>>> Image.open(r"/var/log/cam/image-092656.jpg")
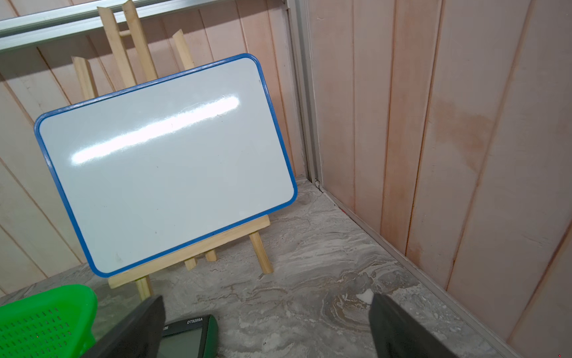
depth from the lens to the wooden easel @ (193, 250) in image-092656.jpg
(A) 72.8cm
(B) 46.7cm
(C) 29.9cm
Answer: (C) 29.9cm
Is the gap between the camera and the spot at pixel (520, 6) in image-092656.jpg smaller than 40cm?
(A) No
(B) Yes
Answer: (B) Yes
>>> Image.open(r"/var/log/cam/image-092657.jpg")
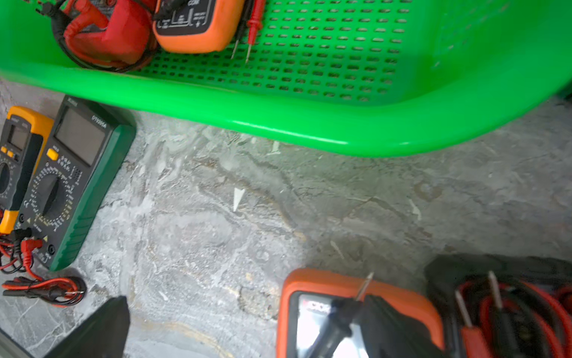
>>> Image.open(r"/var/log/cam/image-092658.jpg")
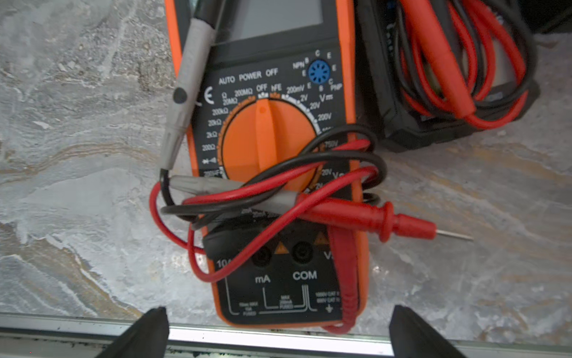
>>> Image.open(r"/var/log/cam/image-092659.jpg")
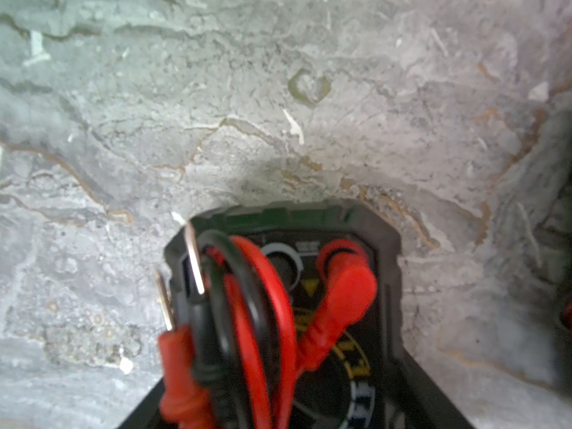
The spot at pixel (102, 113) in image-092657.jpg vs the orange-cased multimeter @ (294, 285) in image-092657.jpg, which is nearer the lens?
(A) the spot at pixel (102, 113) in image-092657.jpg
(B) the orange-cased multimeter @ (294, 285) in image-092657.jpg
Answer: (B) the orange-cased multimeter @ (294, 285) in image-092657.jpg
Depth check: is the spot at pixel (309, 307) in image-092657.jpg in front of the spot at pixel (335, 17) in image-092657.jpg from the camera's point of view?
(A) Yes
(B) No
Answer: (A) Yes
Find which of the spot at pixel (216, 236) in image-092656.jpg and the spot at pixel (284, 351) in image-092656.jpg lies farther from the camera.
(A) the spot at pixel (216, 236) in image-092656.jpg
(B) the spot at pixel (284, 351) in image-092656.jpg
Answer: (A) the spot at pixel (216, 236) in image-092656.jpg
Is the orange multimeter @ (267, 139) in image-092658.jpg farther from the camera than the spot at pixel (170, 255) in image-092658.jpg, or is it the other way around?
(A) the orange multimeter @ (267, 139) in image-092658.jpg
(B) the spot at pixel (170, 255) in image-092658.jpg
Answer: (B) the spot at pixel (170, 255) in image-092658.jpg
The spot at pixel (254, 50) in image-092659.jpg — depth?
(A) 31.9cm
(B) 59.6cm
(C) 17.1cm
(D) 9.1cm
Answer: (D) 9.1cm
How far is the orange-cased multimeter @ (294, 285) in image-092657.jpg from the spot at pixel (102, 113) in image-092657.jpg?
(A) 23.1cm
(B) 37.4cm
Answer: (A) 23.1cm
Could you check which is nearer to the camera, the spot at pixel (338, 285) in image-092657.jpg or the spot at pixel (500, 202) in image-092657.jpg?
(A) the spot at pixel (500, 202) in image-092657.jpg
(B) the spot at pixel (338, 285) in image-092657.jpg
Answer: (B) the spot at pixel (338, 285) in image-092657.jpg
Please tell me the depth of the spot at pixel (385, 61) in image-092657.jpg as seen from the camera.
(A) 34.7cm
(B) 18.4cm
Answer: (B) 18.4cm
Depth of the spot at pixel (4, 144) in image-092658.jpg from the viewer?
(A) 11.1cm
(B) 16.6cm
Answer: (B) 16.6cm
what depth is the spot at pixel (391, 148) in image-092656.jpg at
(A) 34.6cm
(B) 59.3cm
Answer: (A) 34.6cm
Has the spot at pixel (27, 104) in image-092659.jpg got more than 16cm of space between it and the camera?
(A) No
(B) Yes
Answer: (A) No
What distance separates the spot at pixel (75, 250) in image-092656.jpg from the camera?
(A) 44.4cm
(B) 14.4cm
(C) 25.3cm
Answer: (A) 44.4cm
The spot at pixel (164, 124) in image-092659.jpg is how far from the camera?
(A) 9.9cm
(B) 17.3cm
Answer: (A) 9.9cm
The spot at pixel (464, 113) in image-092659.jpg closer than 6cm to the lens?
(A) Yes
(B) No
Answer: (B) No
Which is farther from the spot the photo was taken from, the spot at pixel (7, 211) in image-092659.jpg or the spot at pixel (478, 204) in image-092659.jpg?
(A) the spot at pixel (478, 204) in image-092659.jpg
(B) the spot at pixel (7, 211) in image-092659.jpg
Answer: (B) the spot at pixel (7, 211) in image-092659.jpg
